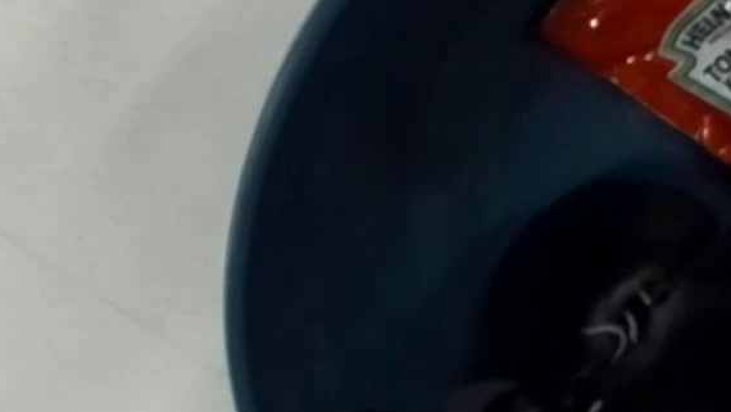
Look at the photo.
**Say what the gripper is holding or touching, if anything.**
Can't tell; no gripper is clearly visible.

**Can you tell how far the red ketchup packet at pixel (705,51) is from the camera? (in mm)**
170

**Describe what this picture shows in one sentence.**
A dark blue round dish, like a plate or bowl, sits on a whitish surface, with part of a red Heinz packet at the top right and a shiny, very dark shape at the lower right.

